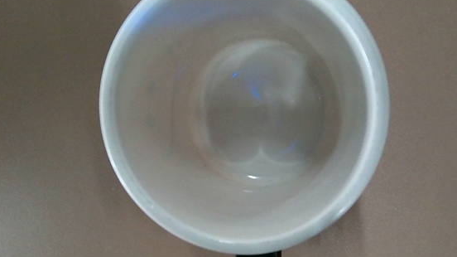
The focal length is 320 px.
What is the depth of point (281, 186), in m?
0.172
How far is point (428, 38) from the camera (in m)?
0.176
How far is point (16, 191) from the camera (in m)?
0.207
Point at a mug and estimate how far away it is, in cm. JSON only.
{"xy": [245, 104], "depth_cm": 18.9}
